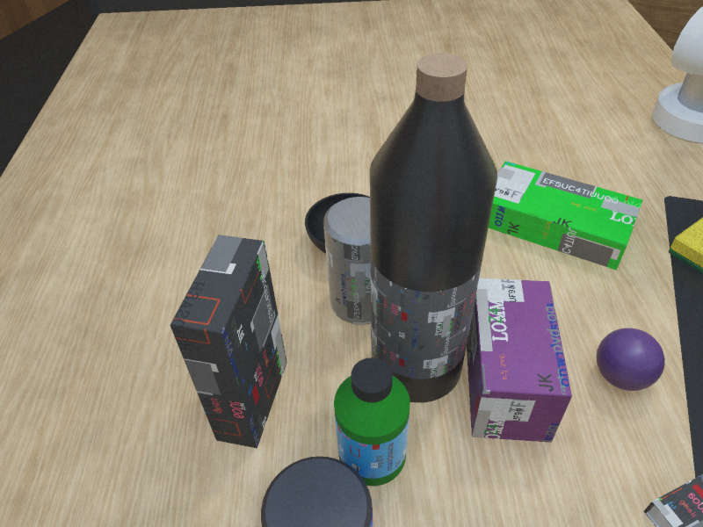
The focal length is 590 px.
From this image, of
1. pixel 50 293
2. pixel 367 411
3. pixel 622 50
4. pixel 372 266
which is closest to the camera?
pixel 367 411

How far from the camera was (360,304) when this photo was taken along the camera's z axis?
1.916ft

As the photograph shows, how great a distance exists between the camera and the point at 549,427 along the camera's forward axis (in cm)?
49.7

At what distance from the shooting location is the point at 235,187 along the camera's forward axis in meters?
0.78

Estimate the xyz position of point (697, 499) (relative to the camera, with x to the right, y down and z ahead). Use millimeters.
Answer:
(268, 183, 458)

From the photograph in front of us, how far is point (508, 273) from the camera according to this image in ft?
2.15

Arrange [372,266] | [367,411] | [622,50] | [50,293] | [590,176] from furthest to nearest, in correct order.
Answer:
1. [622,50]
2. [590,176]
3. [50,293]
4. [372,266]
5. [367,411]

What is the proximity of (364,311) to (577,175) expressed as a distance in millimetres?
374

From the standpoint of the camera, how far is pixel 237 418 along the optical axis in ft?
1.59

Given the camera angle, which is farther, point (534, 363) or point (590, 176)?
point (590, 176)

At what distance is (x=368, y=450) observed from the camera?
0.45 meters

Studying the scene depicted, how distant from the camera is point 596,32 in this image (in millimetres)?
1057

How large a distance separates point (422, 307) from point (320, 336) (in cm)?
18.1

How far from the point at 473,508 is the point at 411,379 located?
11.4cm

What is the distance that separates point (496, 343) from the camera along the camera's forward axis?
0.50 metres

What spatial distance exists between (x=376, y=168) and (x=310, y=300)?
26.5 cm

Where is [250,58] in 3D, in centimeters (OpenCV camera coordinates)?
(-17.6, -35.6, 102.5)

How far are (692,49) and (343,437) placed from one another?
0.68 metres

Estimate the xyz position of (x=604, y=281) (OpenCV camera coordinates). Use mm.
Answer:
(275, 20, 644)

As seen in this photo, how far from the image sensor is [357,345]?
59.4cm

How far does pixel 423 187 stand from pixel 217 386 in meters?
0.22

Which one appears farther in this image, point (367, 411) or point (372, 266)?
point (372, 266)
